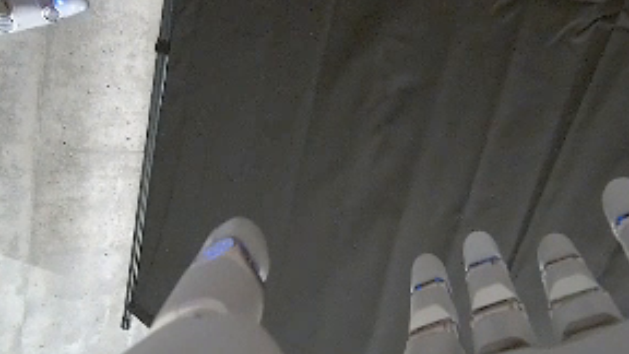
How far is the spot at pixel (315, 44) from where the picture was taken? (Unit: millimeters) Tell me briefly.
The spot at pixel (315, 44) sits 806 millimeters from the camera.
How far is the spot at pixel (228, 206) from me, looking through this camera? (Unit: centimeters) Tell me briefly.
The depth of the spot at pixel (228, 206) is 93.8 centimeters.
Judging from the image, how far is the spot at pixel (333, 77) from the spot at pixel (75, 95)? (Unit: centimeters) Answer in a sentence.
The spot at pixel (333, 77) and the spot at pixel (75, 95) sit about 55.2 centimeters from each other.
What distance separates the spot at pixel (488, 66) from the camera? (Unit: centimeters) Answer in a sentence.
The spot at pixel (488, 66) lies at roughly 64.2 centimeters from the camera.
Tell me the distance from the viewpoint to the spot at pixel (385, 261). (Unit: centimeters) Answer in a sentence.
The spot at pixel (385, 261) lies at roughly 73.7 centimeters from the camera.
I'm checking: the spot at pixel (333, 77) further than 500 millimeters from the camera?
Yes.
